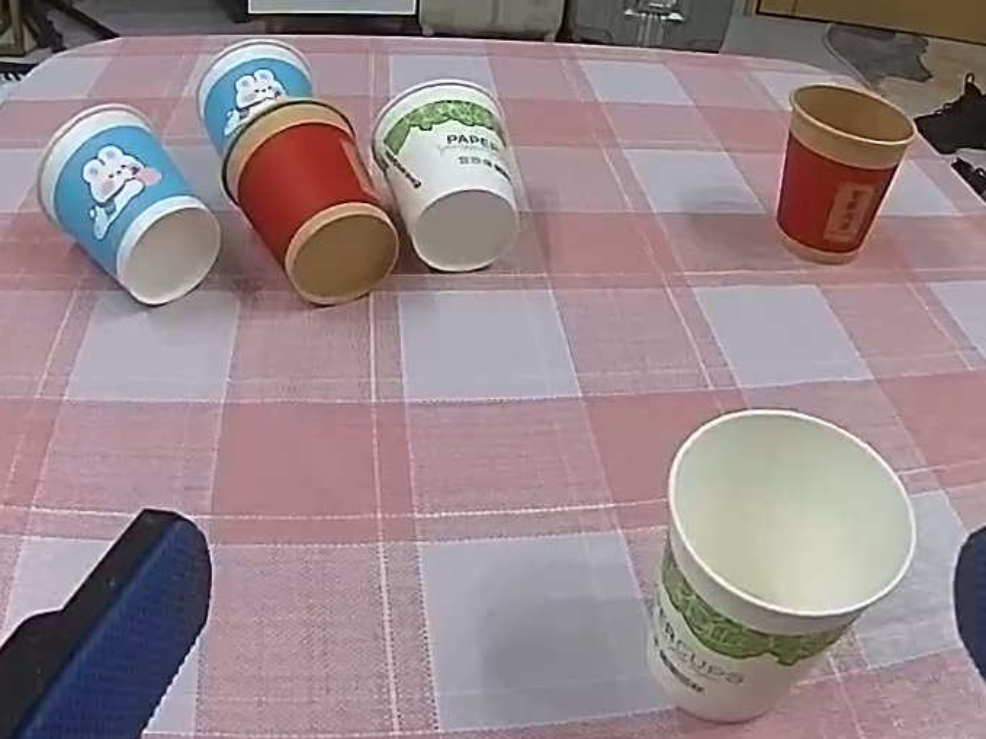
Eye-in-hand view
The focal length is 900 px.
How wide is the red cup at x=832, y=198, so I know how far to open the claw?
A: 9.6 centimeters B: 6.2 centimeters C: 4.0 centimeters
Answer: B
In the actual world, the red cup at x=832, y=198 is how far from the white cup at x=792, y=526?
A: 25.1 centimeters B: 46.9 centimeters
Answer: A
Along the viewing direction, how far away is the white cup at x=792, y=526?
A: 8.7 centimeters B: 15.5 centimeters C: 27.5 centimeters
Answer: C
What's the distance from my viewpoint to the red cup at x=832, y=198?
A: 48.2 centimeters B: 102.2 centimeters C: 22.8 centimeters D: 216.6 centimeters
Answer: A
